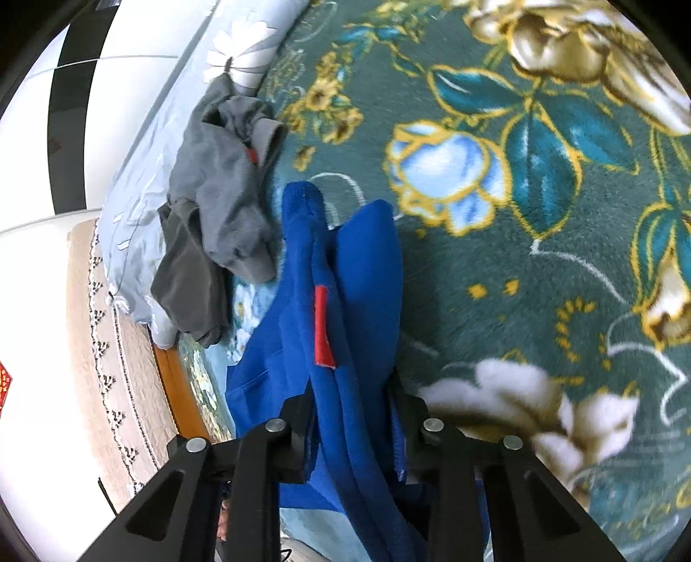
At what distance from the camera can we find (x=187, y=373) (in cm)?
91.3

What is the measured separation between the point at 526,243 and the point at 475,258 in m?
0.030

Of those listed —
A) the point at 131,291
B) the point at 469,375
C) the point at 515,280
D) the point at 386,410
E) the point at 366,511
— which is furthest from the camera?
the point at 131,291

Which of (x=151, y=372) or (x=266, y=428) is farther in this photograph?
(x=151, y=372)

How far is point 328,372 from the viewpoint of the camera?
0.287ft

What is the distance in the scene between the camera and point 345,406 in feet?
0.275

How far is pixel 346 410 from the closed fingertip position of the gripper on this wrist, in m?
0.046

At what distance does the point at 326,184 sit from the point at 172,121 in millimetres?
621

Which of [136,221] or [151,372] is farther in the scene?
[151,372]

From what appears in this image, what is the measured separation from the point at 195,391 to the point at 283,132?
101.1cm

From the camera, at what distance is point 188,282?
15.38 inches

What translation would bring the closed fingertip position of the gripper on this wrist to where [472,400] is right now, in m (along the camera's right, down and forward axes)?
(0.073, 0.023, 0.014)

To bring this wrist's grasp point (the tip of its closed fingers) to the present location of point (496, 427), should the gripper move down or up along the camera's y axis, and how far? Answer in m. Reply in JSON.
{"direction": "down", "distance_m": 0.040}

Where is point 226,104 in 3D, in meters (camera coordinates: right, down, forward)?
(-0.152, -0.242, 0.230)

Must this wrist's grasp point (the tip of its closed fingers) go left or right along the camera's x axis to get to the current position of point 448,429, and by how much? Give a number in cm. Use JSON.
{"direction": "right", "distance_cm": 2.9}

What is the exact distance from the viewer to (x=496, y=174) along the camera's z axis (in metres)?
0.112

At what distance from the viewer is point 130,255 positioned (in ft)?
2.196

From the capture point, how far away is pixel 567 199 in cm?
8.8

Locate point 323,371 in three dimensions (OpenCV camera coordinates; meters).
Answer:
(-0.009, 0.023, 0.088)

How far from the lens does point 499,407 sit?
0.130 metres

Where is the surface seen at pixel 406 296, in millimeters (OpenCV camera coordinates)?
(36, -4, 168)

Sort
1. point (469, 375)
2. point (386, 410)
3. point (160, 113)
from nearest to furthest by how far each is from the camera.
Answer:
point (386, 410), point (469, 375), point (160, 113)

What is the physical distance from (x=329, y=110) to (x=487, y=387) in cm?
24.4

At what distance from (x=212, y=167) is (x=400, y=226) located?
0.265 meters

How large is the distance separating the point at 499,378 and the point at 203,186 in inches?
15.59

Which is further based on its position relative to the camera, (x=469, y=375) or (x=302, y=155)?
(x=302, y=155)

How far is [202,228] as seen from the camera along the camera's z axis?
0.289 metres
